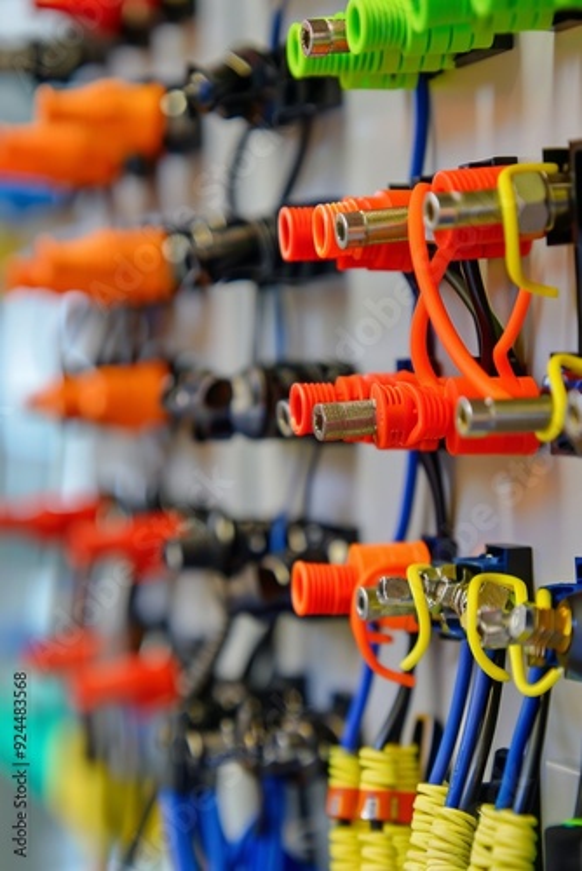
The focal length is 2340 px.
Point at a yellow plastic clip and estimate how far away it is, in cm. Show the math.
Location: (514, 225)
Opposite edges: (513, 164), (525, 290)
Span in the image = sqrt((525 - 513)**2 + (290 - 164)**2) = 127 px
True span ~ 5.3 cm
Distance from the camera = focal length * true span / span in the image = 2340 * 5.3 / 127 = 97.7 cm
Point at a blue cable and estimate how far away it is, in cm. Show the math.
Location: (469, 737)
Opposite edges: (452, 807), (485, 673)
Span in the image = sqrt((485 - 452)**2 + (807 - 673)**2) = 138 px
True span ~ 6.2 cm
Distance from the camera = focal length * true span / span in the image = 2340 * 6.2 / 138 = 105.1 cm
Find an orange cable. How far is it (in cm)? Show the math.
Location: (438, 303)
Opposite edges: (413, 190), (480, 394)
Span in the image = sqrt((480 - 413)**2 + (394 - 190)**2) = 215 px
True span ~ 9.2 cm
Distance from the camera = focal length * true span / span in the image = 2340 * 9.2 / 215 = 100.1 cm
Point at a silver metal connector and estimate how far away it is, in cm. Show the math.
Location: (488, 209)
Opposite edges: (424, 213), (570, 197)
Span in the image = sqrt((570 - 424)**2 + (213 - 197)**2) = 147 px
True span ~ 6.2 cm
Distance from the camera = focal length * true span / span in the image = 2340 * 6.2 / 147 = 98.7 cm
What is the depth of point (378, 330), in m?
1.246
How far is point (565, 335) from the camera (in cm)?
104.8
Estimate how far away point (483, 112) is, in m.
1.121
